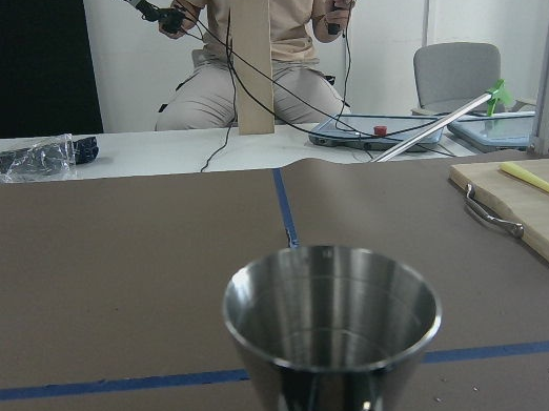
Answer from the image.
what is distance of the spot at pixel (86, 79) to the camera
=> approx. 231.1 centimeters
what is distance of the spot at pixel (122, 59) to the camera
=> approx. 238.6 centimeters
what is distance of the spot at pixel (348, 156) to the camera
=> approx. 106.1 centimeters
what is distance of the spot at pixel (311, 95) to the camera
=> approx. 151.6 centimeters
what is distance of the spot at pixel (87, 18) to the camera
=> approx. 230.2 centimeters
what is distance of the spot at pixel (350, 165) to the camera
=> approx. 67.5 centimeters
